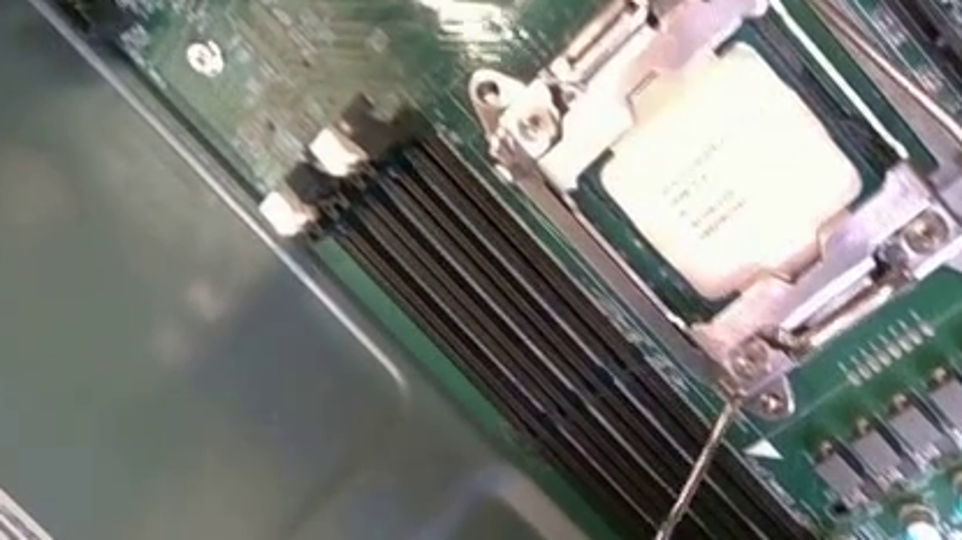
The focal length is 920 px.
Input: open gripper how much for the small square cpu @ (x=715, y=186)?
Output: 41 mm
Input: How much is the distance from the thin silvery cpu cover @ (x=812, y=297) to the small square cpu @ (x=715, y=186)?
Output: 31 mm
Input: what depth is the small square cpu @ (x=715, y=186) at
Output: 186 mm
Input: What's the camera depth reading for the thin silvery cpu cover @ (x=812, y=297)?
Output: 191 mm
